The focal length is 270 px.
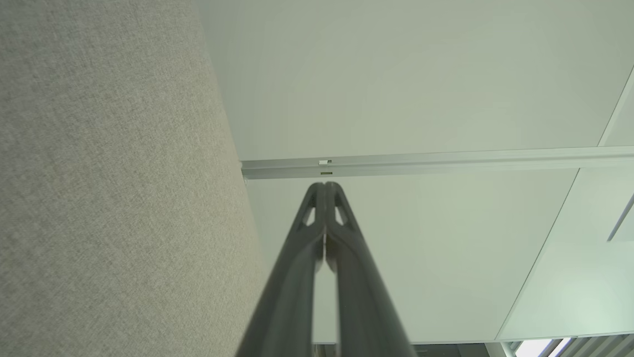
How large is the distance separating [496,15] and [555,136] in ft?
1.064

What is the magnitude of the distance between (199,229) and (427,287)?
809 mm

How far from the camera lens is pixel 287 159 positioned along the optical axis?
716 mm

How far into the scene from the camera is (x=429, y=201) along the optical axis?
72.1cm

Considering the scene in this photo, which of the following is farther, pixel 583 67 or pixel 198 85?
pixel 583 67

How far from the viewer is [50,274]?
0.131m

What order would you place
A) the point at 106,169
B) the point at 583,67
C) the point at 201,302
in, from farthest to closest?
the point at 583,67, the point at 201,302, the point at 106,169

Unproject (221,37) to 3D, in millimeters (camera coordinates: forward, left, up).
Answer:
(584, 210, 311)

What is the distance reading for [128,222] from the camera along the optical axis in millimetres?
182

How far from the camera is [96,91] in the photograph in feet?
0.523

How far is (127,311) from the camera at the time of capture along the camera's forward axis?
0.584ft

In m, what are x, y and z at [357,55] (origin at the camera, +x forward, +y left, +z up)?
(0.564, -0.085, 0.261)

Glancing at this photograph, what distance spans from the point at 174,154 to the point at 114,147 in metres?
0.065

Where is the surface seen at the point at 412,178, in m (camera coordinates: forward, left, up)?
(0.698, -0.248, 0.001)

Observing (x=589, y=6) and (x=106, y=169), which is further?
(x=589, y=6)

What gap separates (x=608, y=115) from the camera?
0.584 metres

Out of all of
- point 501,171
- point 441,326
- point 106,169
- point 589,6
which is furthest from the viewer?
point 441,326

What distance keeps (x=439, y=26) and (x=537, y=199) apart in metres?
0.522

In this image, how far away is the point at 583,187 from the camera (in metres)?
0.684

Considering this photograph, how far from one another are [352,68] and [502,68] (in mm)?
308

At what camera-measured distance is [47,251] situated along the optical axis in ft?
0.427

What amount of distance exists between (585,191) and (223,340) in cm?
91.9

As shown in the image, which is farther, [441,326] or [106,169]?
[441,326]
